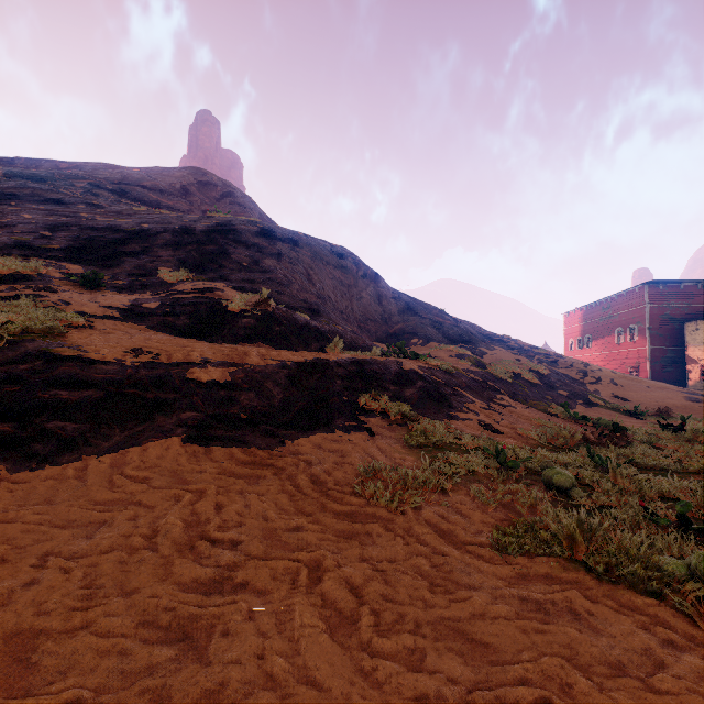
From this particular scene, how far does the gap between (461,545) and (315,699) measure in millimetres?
1717

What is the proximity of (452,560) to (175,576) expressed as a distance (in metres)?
1.81

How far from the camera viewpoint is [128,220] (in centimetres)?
1522

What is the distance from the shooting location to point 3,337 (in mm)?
4633

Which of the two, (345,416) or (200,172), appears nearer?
(345,416)

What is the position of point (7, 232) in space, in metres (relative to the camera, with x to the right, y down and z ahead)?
(-11.11, -3.84, 11.34)

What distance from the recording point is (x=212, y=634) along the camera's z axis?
66.8 inches

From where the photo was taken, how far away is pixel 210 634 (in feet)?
5.57

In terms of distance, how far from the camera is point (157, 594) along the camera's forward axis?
189 centimetres

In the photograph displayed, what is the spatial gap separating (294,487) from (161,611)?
1804 millimetres

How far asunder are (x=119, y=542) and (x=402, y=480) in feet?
8.63

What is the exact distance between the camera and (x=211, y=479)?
347cm

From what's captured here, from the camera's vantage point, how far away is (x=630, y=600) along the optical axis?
2.10m

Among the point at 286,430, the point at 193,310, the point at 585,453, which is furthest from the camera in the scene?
the point at 193,310

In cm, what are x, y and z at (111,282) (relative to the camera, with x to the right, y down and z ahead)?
(-665, -193, 974)

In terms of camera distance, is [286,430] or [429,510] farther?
[286,430]

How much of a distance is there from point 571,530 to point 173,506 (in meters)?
3.06

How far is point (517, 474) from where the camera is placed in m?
4.52

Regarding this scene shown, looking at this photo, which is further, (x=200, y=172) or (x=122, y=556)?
(x=200, y=172)

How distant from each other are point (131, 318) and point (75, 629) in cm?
703

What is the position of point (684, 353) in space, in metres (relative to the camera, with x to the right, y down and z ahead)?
(30.69, 0.15, 32.47)

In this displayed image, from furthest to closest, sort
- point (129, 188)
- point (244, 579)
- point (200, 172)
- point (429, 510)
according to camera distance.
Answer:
point (200, 172)
point (129, 188)
point (429, 510)
point (244, 579)

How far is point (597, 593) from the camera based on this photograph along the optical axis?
2180mm
